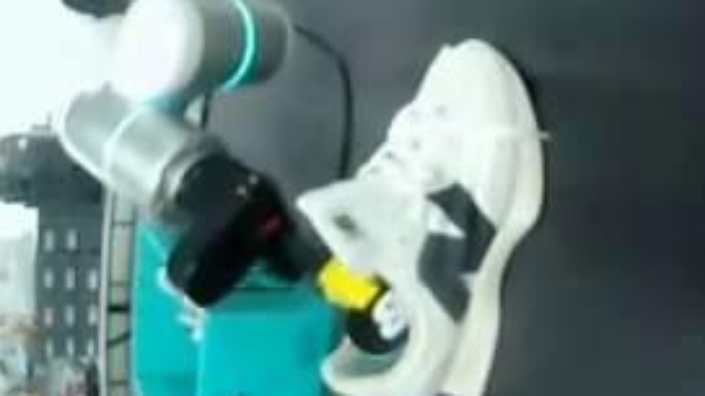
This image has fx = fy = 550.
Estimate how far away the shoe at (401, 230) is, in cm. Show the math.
True size ≈ 15.5 cm
Edge pixels: (326, 243), (539, 209)
Size in pixels = √((539 - 326)² + (243 - 209)²) = 216 px
Distance = focal length · true size / size in pixels = 550 · 15.5 / 216 = 39.5 cm
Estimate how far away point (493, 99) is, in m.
0.38
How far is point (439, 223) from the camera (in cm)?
38.4
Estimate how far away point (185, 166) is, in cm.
43.8
